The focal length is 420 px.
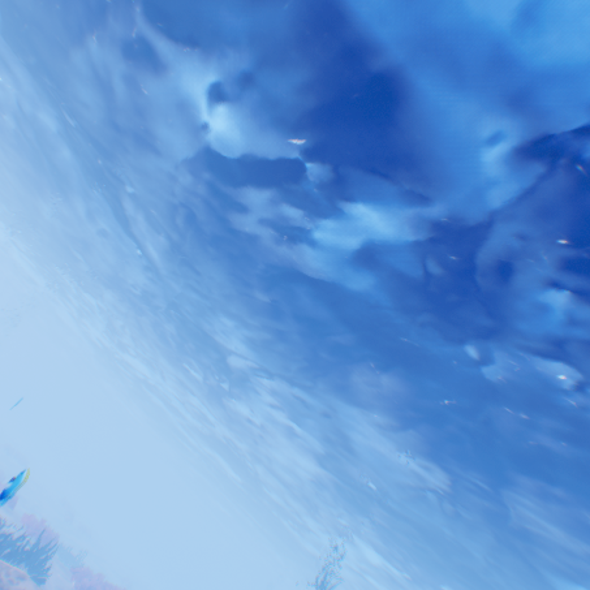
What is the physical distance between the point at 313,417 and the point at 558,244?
1412 centimetres

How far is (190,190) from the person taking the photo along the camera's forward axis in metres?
13.5

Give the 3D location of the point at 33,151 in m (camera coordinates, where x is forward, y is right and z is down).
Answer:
(20.03, -13.93, -7.61)

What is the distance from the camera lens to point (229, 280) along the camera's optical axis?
1600 centimetres

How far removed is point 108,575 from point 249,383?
29526 mm

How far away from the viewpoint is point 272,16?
7.61 metres

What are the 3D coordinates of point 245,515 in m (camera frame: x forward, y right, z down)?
(53.55, -6.40, 26.37)

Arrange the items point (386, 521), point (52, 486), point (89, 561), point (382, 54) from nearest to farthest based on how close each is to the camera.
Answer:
1. point (382, 54)
2. point (386, 521)
3. point (89, 561)
4. point (52, 486)

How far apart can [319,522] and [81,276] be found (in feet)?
82.0

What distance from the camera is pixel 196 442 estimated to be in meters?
43.9

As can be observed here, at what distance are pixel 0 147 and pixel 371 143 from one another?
25219mm

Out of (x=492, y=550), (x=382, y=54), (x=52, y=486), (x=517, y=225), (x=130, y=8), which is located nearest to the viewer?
(x=382, y=54)

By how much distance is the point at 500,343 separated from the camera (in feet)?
33.0

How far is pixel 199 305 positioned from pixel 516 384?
13166 millimetres

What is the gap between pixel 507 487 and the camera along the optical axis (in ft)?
45.5

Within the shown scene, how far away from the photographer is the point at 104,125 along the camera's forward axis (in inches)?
551

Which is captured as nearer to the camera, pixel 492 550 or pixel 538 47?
pixel 538 47

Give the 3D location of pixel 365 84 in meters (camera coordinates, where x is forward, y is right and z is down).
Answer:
(7.56, 1.29, -3.95)

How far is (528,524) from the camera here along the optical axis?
14.5 metres

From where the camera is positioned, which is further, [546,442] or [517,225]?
[546,442]

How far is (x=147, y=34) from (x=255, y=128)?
3.86 metres

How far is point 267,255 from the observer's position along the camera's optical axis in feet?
43.6

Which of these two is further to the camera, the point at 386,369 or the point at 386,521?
the point at 386,521
